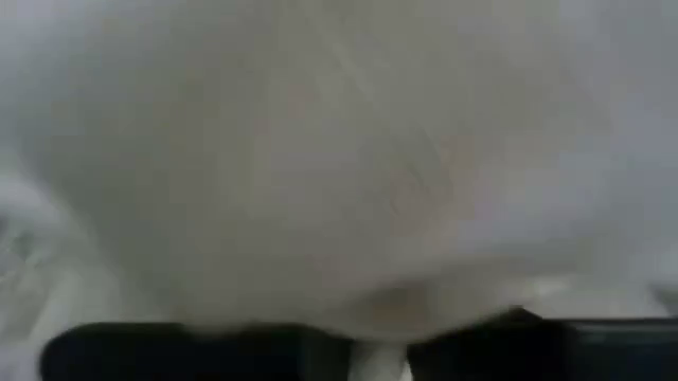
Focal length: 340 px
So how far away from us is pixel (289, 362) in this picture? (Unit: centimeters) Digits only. 3.5
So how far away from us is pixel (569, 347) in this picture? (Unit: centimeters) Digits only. 3.5
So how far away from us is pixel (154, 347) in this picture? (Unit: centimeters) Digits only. 3.4
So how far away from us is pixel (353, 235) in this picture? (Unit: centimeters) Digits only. 9.8
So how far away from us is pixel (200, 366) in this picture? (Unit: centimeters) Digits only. 3.5
